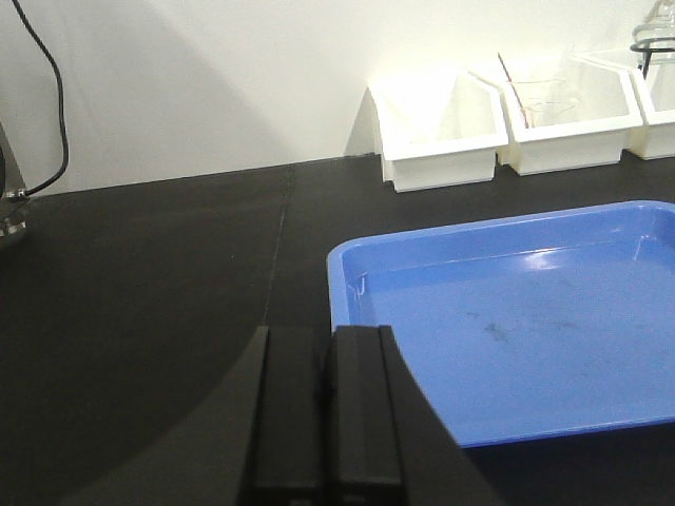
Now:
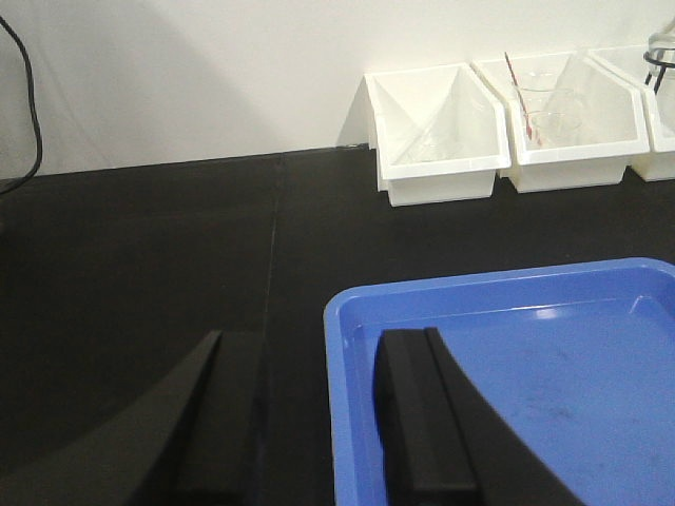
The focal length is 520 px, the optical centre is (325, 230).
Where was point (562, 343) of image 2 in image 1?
[565, 275]
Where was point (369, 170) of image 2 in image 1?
[375, 171]
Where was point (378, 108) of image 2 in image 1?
[380, 102]
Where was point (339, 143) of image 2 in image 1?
[346, 153]
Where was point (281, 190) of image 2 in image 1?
[290, 188]
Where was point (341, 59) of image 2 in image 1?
[345, 70]
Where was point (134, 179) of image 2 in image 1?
[153, 189]
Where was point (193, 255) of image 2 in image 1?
[205, 237]
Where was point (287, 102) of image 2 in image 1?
[296, 113]
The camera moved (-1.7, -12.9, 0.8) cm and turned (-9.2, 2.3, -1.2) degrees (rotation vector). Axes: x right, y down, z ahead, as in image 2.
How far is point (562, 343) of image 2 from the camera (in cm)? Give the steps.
Same point in image 1: (565, 275)
Lens distortion: small
Without the rotation = (565, 275) rotated by (9.2, -2.3, 1.2) degrees = (540, 196)
Parallax in y = 196 − 343 = -147 px
Pixels from centre = 196 − 230 = -34 px
Depth = (focal length × move down − pixels from centre × move ahead) ÷ parallax = (520 × (-12.9) − (-34) × 0.8) ÷ (-147) = (-6708 − (-27.2)) ÷ (-147) = -6680.8 ÷ (-147) = 45.4 cm
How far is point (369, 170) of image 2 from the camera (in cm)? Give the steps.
Same point in image 1: (375, 171)
Lens distortion: small
Without the rotation = (375, 171) rotated by (9.2, -2.3, 1.2) degrees = (357, 85)
Parallax in y = 85 − 170 = -85 px
Pixels from centre = 85 − 230 = -145 px
Depth = (focal length × move down − pixels from centre × move ahead) ÷ parallax = (520 × (-12.9) − (-145) × 0.8) ÷ (-85) = (-6708 − (-116)) ÷ (-85) = -6592 ÷ (-85) = 77.6 cm
